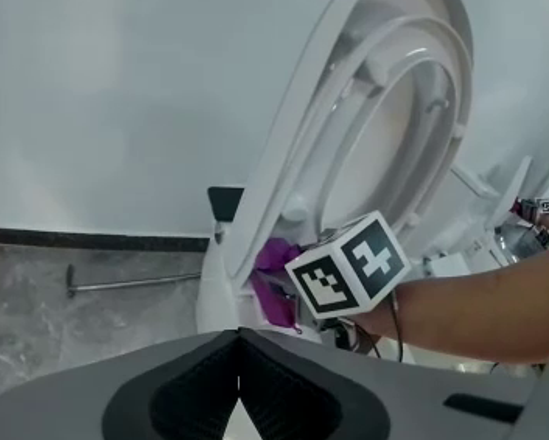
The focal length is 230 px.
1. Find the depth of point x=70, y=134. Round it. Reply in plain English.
44 cm or so.
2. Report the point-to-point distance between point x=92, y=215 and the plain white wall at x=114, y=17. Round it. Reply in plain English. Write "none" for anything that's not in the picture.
I get 59 cm.
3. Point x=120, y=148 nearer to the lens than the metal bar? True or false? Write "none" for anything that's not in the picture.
True.
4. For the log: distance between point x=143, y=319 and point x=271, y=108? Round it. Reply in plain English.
Best guess: 77 cm.
